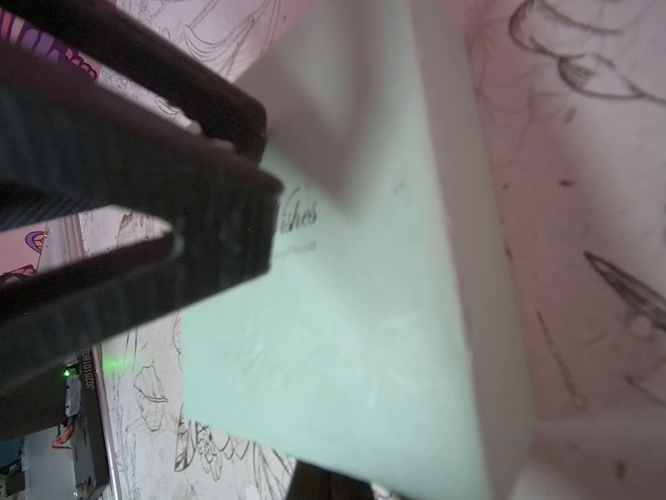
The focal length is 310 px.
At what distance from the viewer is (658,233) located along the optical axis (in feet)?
0.188

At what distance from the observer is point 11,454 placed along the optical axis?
567mm

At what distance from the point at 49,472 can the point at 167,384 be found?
41.1 centimetres

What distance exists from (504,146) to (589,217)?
23 millimetres

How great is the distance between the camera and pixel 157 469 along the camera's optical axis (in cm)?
19.8

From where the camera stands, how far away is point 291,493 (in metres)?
0.064

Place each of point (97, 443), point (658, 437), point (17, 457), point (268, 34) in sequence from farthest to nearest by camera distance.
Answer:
point (17, 457), point (97, 443), point (268, 34), point (658, 437)

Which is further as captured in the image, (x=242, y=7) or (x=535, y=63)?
(x=242, y=7)

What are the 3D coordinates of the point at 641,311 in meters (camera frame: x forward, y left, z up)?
(0.059, -0.057, -0.011)

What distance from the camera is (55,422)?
28.4 cm

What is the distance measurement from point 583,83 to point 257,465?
160 mm

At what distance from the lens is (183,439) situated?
0.177m

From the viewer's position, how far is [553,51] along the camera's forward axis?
6.8cm

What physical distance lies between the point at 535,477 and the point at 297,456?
5.2cm

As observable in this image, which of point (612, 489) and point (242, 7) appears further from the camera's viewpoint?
point (242, 7)

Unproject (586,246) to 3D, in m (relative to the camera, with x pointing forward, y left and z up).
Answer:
(0.064, -0.052, 0.001)

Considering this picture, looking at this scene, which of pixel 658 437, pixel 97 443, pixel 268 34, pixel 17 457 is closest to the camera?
pixel 658 437

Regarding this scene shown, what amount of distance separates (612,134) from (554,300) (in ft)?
0.107

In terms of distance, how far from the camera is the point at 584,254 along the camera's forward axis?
64 millimetres

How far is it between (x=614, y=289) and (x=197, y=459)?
192 mm

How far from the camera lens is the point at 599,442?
0.202 ft

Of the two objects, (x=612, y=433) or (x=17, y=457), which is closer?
(x=612, y=433)

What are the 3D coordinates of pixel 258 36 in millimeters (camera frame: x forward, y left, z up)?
(140, 34, 91)
